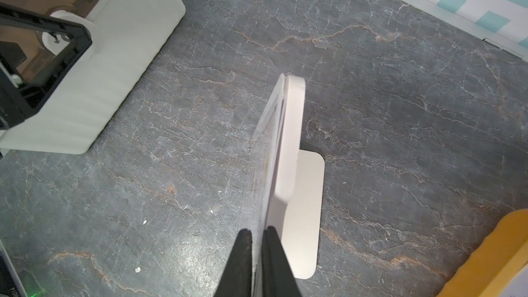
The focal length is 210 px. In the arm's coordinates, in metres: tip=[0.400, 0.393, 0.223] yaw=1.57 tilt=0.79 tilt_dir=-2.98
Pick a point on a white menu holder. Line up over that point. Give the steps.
White menu holder: at (275, 188)
Going straight down, the gripper lands at: (281, 214)
Error right in the picture ≈ 0.009 m (measured parallel to the ground, though from here the point appears left of the landing spot)
Error up in the picture ≈ 0.023 m
Picture right, in the arm's axes = (cos(yaw), sin(yaw)) = (cos(1.57), sin(1.57)) = (0.001, 1.000)
Picture up, in the arm's axes = (-sin(yaw), cos(yaw)) = (-1.000, 0.001)
Move = error right × picture right + error up × picture up = 0.009 × (0.001, 1.000) + 0.023 × (-1.000, 0.001) = (-0.023, 0.009) m
Goal = tip + move = (0.400, 0.393) + (-0.023, 0.009) = (0.377, 0.402) m
Length of the move = √((-0.023)² + 0.009²) = 0.025 m
Lined up already (within 0.02 m)? 0.025 ≥ 0.02, so no
